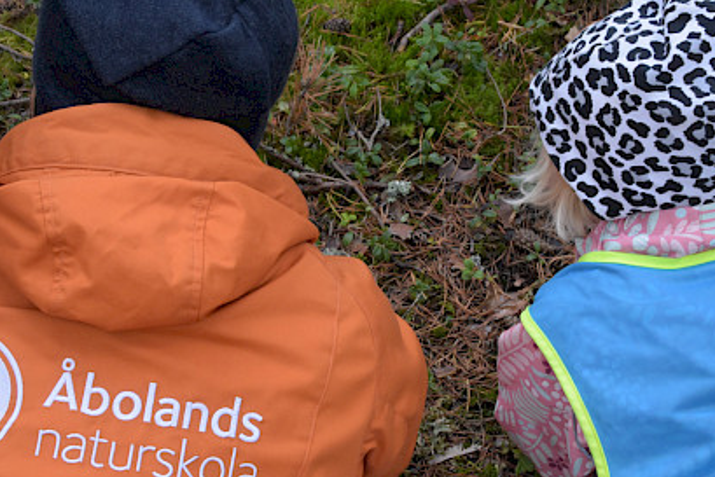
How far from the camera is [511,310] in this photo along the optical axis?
294 cm

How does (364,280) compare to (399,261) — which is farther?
(399,261)

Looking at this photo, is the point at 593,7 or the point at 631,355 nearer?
the point at 631,355

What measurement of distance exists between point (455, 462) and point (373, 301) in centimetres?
95

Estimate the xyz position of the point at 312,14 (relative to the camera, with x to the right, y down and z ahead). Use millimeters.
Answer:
(-187, -924, 3378)

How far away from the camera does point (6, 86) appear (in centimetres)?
340

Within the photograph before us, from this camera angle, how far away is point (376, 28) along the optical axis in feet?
11.0

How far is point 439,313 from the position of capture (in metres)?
2.95

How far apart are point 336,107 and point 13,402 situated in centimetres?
184

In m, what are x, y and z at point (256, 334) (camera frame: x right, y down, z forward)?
(-0.23, 0.22, 1.84)

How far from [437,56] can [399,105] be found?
0.27 metres

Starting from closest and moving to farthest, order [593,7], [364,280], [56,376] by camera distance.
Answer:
1. [56,376]
2. [364,280]
3. [593,7]

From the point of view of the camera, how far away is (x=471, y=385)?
2.85m

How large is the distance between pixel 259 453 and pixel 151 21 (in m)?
0.97

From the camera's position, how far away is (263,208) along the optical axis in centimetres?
183

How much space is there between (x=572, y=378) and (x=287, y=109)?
1.65 metres

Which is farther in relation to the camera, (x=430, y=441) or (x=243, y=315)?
(x=430, y=441)

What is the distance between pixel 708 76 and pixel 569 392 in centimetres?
84

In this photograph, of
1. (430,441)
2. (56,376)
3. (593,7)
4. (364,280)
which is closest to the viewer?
(56,376)

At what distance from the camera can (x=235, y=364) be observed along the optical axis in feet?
6.02

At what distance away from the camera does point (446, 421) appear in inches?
110

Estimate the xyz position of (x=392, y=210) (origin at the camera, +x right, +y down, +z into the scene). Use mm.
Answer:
(135, -108, 3132)

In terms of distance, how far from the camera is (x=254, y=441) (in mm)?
1805
